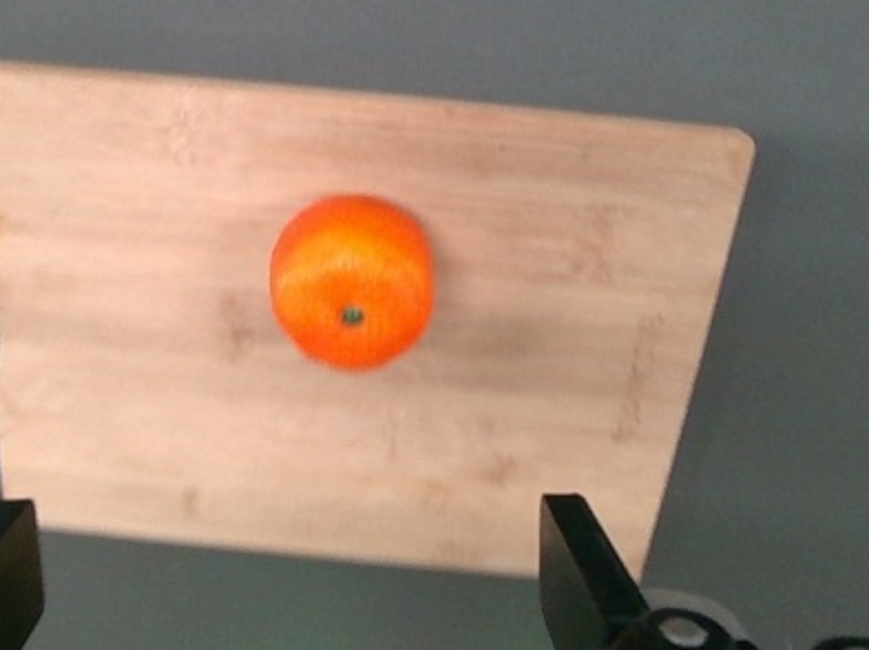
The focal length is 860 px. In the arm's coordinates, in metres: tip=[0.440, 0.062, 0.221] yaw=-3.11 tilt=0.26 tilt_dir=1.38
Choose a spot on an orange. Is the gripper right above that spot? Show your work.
Orange: at (352, 261)
Spot straight below the gripper: (344, 241)
Gap right in the image ≈ 0.004 m
Gap up in the image ≈ -0.006 m
Image right, in the arm's axes = (cos(yaw), sin(yaw)) = (cos(-3.11), sin(-3.11)) = (-1.000, -0.032)
Image up, in the arm's axes = (-sin(yaw), cos(yaw)) = (0.032, -1.000)
Move = gap right * image right + gap up * image up = 0.004 * (-1.000, -0.032) + (-0.006) * (0.032, -1.000) = (-0.004, 0.006) m
New position = tip + move = (0.440, 0.062) + (-0.004, 0.006) = (0.436, 0.068) m
Length of the move = sqrt((-0.004)^2 + 0.006^2) = 0.007 m
Lined up (within 0.02 m)? 0.007 < 0.02, so yes
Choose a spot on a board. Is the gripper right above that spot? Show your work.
Board: at (160, 412)
Spot straight below the gripper: (344, 241)
Gap right in the image ≈ -0.094 m
Gap up in the image ≈ -0.106 m
Image right, in the arm's axes = (cos(yaw), sin(yaw)) = (cos(-3.11), sin(-3.11)) = (-1.000, -0.032)
Image up, in the arm's axes = (-sin(yaw), cos(yaw)) = (0.032, -1.000)
Move = gap right * image right + gap up * image up = -0.094 * (-1.000, -0.032) + (-0.106) * (0.032, -1.000) = (0.091, 0.109) m
New position = tip + move = (0.440, 0.062) + (0.091, 0.109) = (0.531, 0.171) m
Length of the move = sqrt(0.091^2 + 0.109^2) = 0.142 m
Lined up (within 0.02 m)? 0.142 >= 0.02, so no
